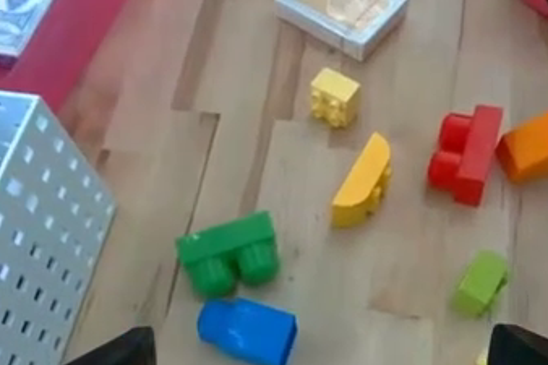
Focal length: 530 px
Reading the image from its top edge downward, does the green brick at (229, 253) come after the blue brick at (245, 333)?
No
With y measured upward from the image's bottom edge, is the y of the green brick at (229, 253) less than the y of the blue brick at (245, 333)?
No
